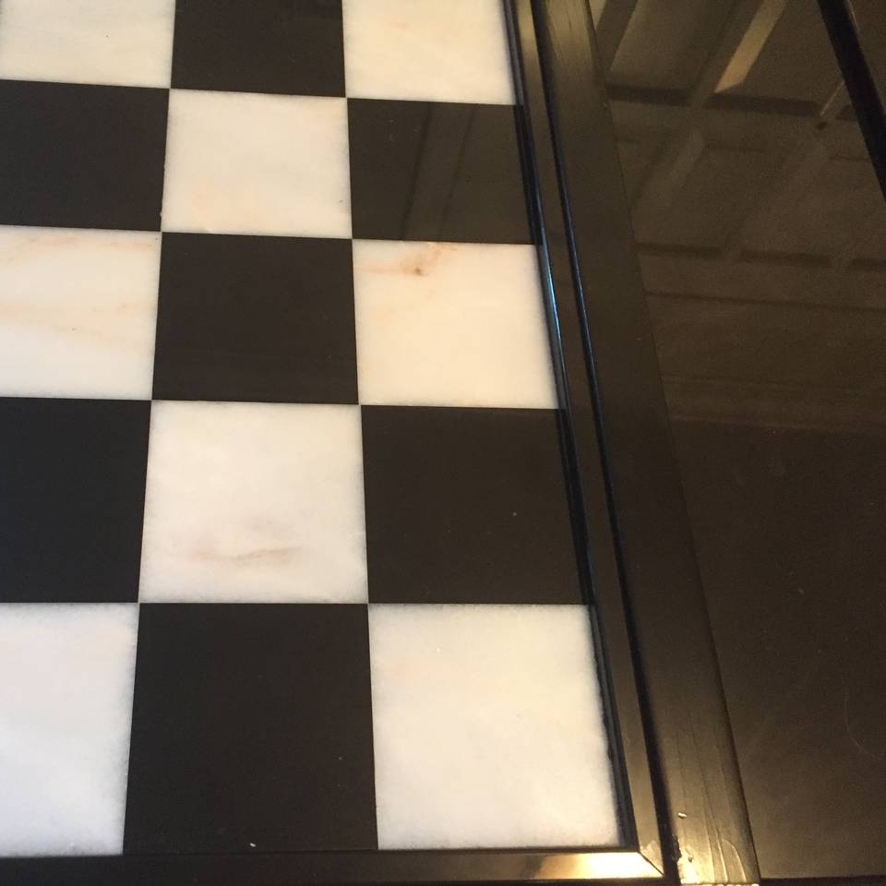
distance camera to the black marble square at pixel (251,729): 8.5 inches
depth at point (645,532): 9.2 inches
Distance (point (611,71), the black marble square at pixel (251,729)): 7.3 inches
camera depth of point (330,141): 11.1 inches
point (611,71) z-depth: 11.5 inches
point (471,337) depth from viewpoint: 10.1 inches
